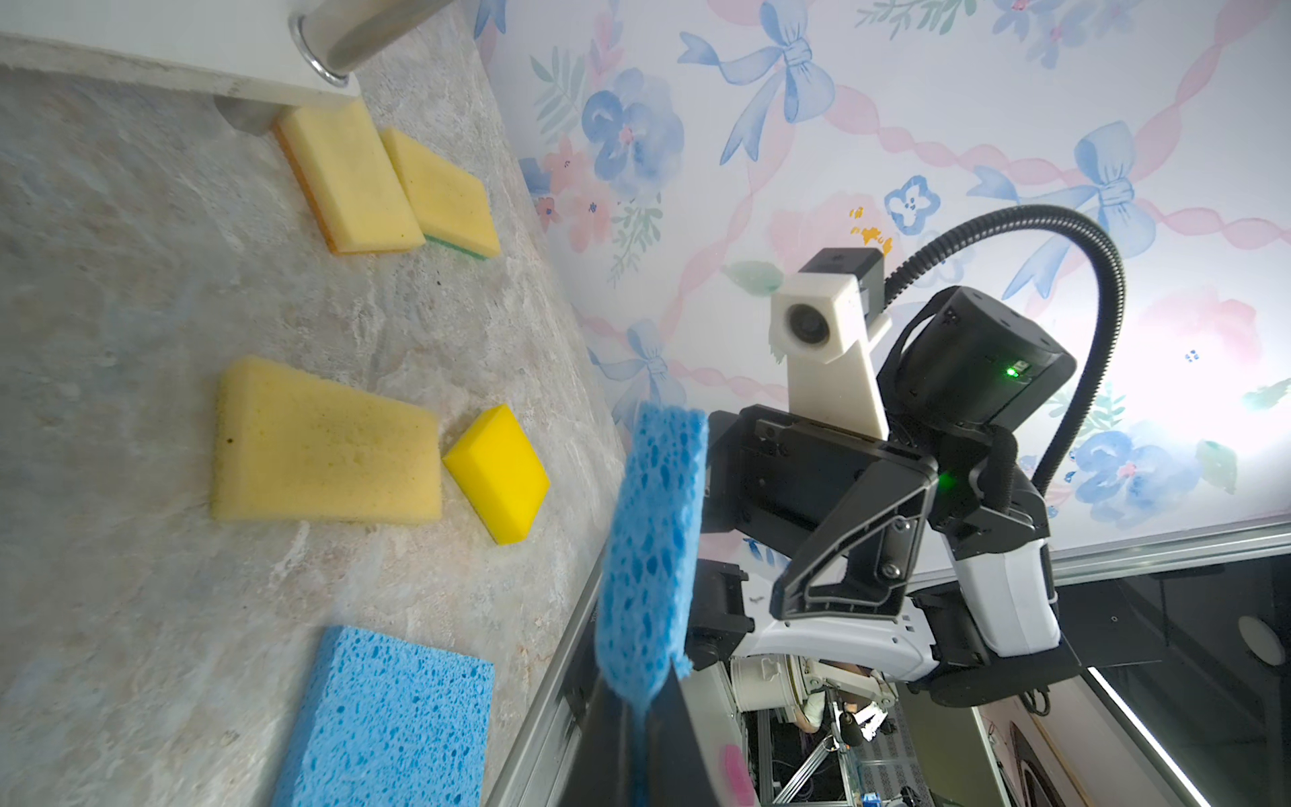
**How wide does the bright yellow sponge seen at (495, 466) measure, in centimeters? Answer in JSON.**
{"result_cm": 6.8}

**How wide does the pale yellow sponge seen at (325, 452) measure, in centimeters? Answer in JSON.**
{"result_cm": 6.8}

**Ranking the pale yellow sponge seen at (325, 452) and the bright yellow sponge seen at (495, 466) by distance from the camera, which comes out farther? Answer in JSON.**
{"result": "bright yellow sponge"}

